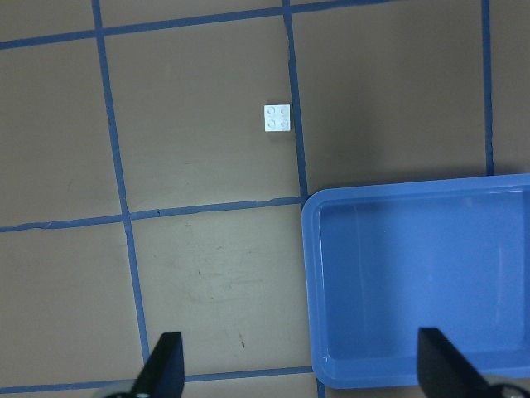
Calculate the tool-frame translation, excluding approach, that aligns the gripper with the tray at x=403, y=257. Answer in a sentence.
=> It's 16.6 cm right and 5.7 cm down.
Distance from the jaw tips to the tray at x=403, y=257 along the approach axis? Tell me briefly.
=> Close to 34.7 cm.
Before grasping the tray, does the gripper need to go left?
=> No
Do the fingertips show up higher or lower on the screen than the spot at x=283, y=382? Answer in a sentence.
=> The fingertips are higher in the camera image.
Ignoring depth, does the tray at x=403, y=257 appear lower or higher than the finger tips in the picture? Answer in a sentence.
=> The tray at x=403, y=257 is higher in the picture.
